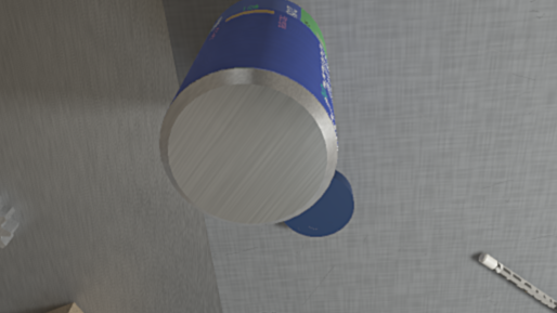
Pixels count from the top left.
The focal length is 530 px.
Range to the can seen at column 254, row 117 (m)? About 0.186 m
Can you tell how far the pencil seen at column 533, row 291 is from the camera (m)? About 0.369 m
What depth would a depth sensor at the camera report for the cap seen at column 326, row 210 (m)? About 0.336 m
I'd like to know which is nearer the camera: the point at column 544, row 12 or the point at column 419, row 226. The point at column 544, row 12
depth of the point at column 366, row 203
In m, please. About 0.347 m
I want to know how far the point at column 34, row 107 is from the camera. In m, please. About 0.324 m
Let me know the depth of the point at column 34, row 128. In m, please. About 0.331 m
